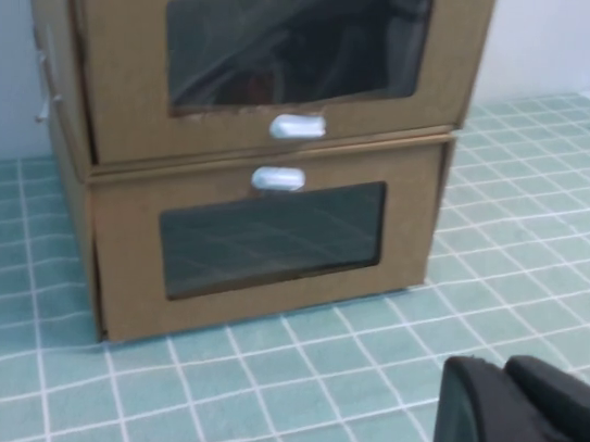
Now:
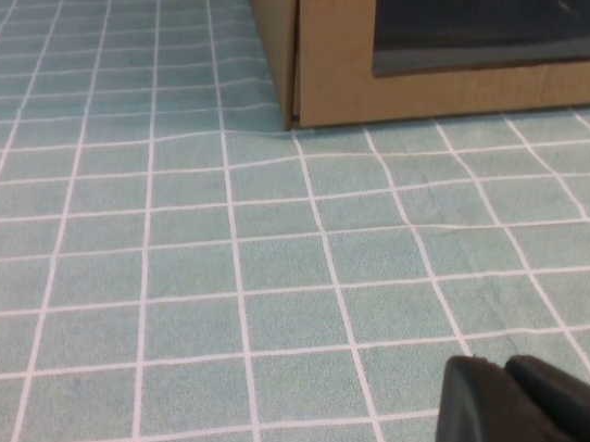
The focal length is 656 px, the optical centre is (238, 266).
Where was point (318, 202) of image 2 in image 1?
[128, 424]
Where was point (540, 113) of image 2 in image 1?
[307, 309]
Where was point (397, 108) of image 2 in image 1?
[192, 319]
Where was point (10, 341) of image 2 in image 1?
out of view
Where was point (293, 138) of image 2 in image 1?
[106, 351]
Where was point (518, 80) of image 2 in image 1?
[286, 290]
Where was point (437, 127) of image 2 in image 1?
[227, 330]
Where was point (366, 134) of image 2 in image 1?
[169, 341]
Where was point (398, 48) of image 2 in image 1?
[187, 277]
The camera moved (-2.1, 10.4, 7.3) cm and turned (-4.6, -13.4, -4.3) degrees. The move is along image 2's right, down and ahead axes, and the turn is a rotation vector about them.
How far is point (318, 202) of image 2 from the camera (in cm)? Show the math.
In image 1: (128, 424)
Lens distortion: small
Without the rotation = (128, 424) rotated by (4.6, 13.4, 4.3) degrees = (274, 365)
Shift in y = 365 - 202 = 163 px
Pixels from centre = 365 - 266 = 99 px
Depth = (focal length × move down - pixels from centre × move ahead) / shift = (656 × 10.4 - 99 × 7.3) / 163 = (6822.4 - 722.7) / 163 = 6099.7 / 163 = 37.4 cm
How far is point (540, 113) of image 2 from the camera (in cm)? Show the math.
In image 1: (307, 309)
Lens distortion: small
Without the rotation = (307, 309) rotated by (4.6, 13.4, 4.3) degrees = (467, 268)
Shift in y = 268 - 113 = 155 px
Pixels from centre = 268 - 266 = 2 px
Depth = (focal length × move down - pixels from centre × move ahead) / shift = (656 × 10.4 - 2 × 7.3) / 155 = (6822.4 - 14.6) / 155 = 6807.8 / 155 = 43.9 cm
